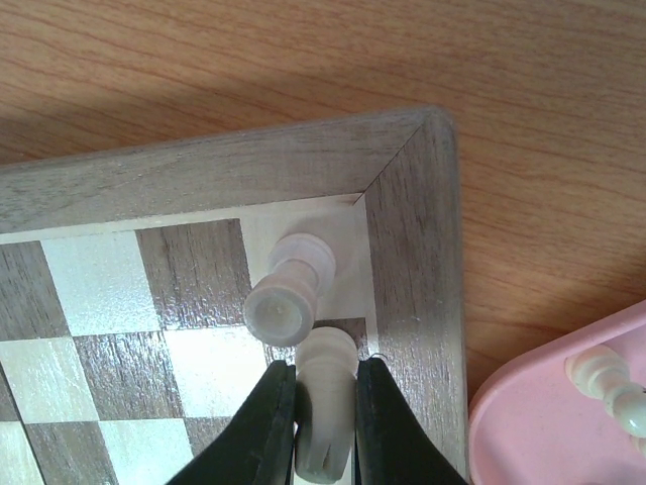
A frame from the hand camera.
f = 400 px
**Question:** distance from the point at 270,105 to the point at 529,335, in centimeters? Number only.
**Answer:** 11.0

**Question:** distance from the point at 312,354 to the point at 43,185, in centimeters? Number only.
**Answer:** 8.6

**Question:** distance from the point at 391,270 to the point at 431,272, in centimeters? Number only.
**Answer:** 1.0

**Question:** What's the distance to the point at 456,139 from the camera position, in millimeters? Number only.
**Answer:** 93

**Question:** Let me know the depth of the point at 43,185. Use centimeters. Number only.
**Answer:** 10.6

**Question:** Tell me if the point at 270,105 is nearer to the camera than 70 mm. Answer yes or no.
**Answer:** no

